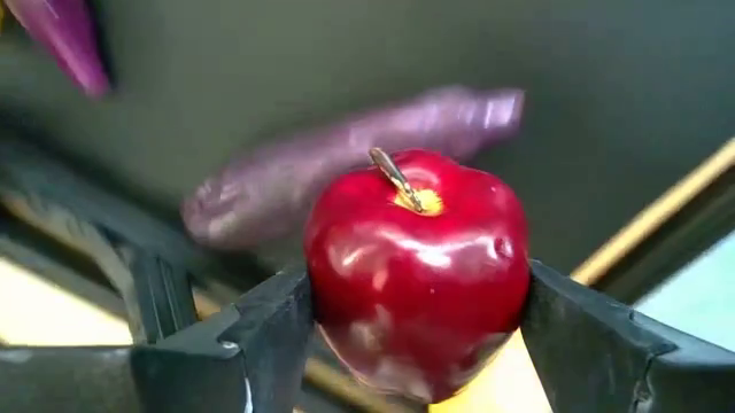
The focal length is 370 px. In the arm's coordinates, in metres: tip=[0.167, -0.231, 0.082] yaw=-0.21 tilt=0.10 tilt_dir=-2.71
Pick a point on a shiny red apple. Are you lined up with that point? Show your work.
Shiny red apple: pixel (416, 264)
Spot straight below the gripper: (405, 275)
Offset right in the picture ≈ 0.002 m
Offset up in the picture ≈ 0.017 m
Picture right, in the arm's axes = (cos(yaw), sin(yaw)) = (cos(-0.21), sin(-0.21)) = (0.978, -0.208)
Picture up, in the arm's axes = (-sin(yaw), cos(yaw)) = (0.208, 0.978)
Move = offset right × picture right + offset up × picture up = 0.002 × (0.978, -0.208) + 0.017 × (0.208, 0.978) = (0.005, 0.016) m
New position = tip + move = (0.167, -0.231) + (0.005, 0.016) = (0.172, -0.215) m
Distance to move = √(0.005² + 0.016²) = 0.017 m
Lined up (within 0.02 m)? 0.017 < 0.02, so yes
